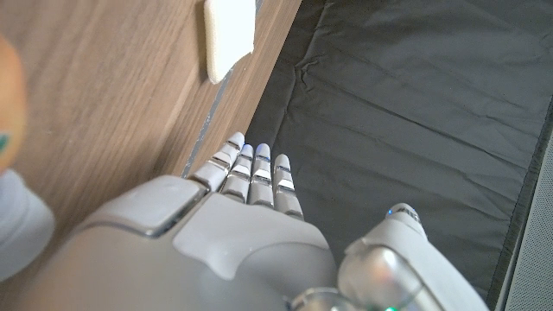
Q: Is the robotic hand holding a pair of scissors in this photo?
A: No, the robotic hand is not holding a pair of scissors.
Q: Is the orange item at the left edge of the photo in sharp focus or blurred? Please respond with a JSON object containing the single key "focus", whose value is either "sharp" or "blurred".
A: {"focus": "blurred"}
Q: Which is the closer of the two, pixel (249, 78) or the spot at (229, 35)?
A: The spot at (229, 35)
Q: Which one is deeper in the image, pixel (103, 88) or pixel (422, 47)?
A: Pixel (422, 47)
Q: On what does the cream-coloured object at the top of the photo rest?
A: On the wood-grained surface.
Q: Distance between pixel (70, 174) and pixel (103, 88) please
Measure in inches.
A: 2.1 inches
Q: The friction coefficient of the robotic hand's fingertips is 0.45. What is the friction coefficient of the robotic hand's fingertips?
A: 0.45
